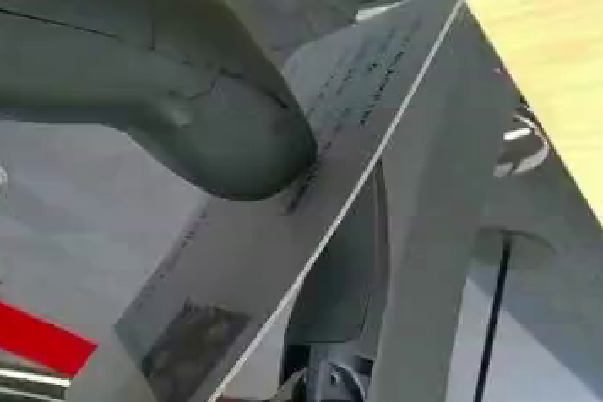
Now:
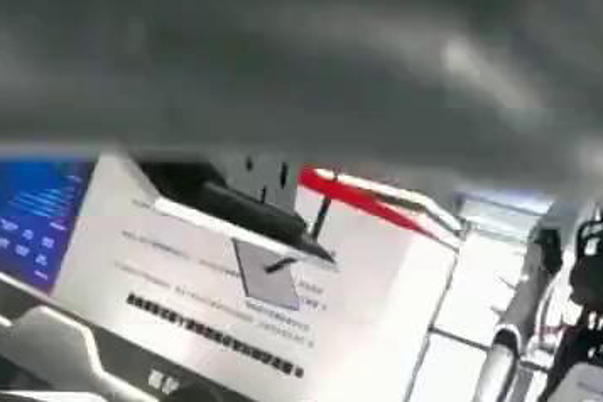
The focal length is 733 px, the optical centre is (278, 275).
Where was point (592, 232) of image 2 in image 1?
out of view
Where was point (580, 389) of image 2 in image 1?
out of view
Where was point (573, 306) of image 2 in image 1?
out of view
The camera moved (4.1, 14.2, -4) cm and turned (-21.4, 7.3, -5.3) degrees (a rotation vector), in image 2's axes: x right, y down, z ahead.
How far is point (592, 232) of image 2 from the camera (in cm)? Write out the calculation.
Same point in image 1: out of view, so can't triangulate
Depth ≈ 187.9 cm
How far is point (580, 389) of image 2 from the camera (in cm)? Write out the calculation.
Same point in image 1: out of view, so can't triangulate
Depth ≈ 175.7 cm
